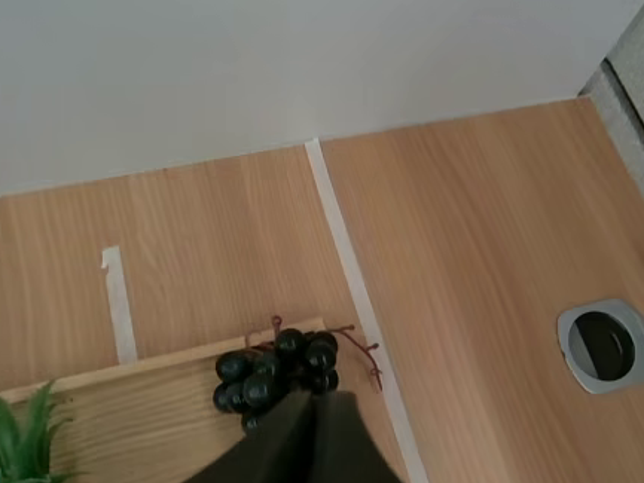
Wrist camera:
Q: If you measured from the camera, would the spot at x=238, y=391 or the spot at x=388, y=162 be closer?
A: The spot at x=238, y=391
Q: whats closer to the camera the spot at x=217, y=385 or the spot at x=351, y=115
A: The spot at x=217, y=385
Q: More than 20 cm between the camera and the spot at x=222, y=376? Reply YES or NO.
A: YES
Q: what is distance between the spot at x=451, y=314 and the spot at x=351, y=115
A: 17.7 cm
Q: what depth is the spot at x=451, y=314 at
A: 42.9 cm
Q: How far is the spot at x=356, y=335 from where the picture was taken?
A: 41.8 cm
